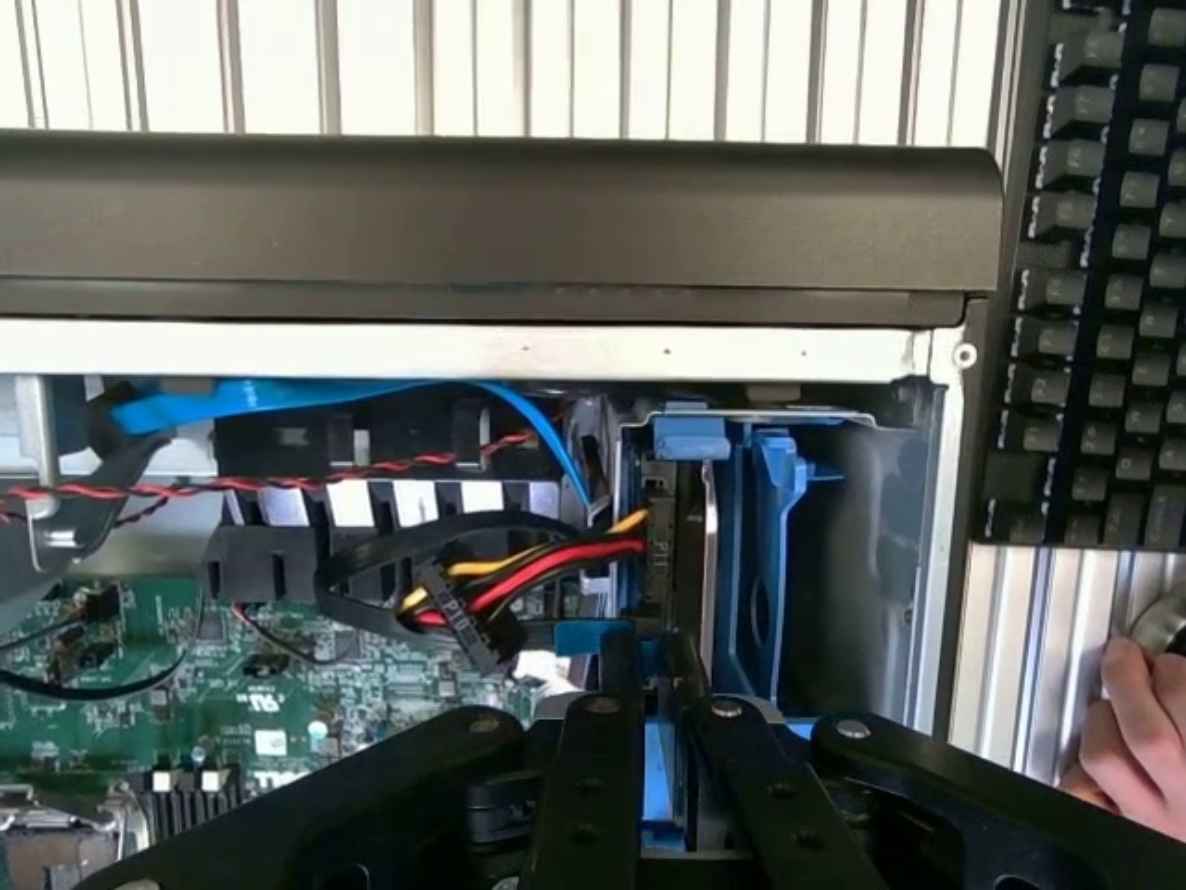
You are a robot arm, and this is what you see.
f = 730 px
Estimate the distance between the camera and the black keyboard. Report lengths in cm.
29.1
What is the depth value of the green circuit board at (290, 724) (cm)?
32.3
